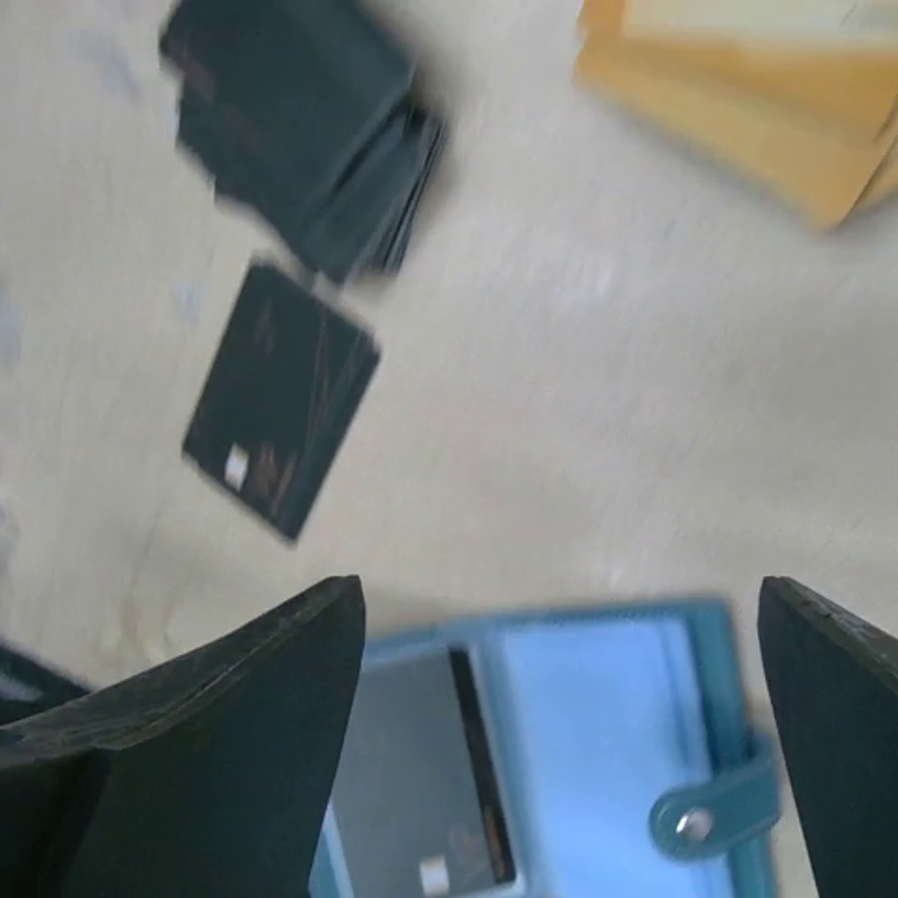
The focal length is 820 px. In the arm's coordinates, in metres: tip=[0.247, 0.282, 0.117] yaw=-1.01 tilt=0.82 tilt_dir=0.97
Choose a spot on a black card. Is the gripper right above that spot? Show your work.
Black card: pixel (298, 356)
Where the gripper would land: (699, 520)
Error right in the image ~ -0.144 m
Error up in the image ~ 0.050 m
Image right, in the arm's axes = (cos(yaw), sin(yaw)) = (cos(-1.01), sin(-1.01)) = (0.532, -0.847)
Image up, in the arm's axes = (-sin(yaw), cos(yaw)) = (0.847, 0.532)
Move = error right * image right + error up * image up = -0.144 * (0.532, -0.847) + 0.050 * (0.847, 0.532) = (-0.034, 0.149) m
Target = tip + move = (0.247, 0.282) + (-0.034, 0.149) = (0.213, 0.431) m
Length of the move = sqrt((-0.034)**2 + 0.149**2) = 0.153 m
Lined up (within 0.02 m)? 0.153 >= 0.02, so no
